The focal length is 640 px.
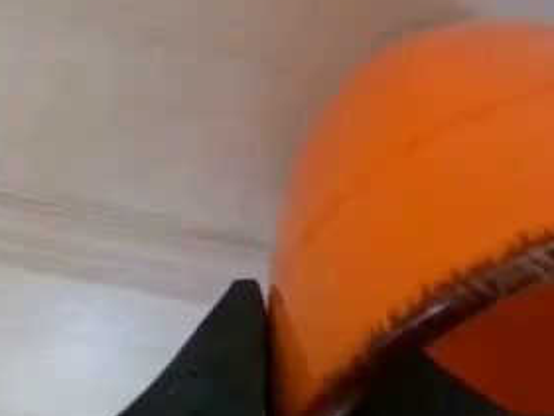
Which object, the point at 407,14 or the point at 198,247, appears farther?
the point at 198,247

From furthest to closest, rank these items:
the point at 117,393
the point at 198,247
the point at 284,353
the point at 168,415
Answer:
the point at 117,393 → the point at 198,247 → the point at 284,353 → the point at 168,415

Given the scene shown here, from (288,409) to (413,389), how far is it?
0.59 inches

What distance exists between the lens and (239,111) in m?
0.153

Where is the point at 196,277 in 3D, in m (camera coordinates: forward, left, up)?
(0.175, 0.022, -0.019)

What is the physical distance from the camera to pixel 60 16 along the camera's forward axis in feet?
0.442

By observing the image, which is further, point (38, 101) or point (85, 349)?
point (85, 349)

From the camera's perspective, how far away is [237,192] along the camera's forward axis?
16.3cm

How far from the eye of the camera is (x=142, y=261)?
0.169 m

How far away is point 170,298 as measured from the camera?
0.177m

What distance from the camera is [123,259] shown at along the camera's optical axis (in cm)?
16.8

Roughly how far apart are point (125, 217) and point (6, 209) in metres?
0.030

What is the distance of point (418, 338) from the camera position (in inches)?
2.59

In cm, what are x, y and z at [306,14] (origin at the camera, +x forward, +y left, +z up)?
(14.4, -0.6, 4.3)

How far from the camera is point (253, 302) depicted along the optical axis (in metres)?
0.093

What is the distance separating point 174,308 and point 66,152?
55mm

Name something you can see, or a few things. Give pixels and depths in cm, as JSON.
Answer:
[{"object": "orange mug", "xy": [509, 237], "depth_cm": 6.5}]

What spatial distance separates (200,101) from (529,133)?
0.284 feet
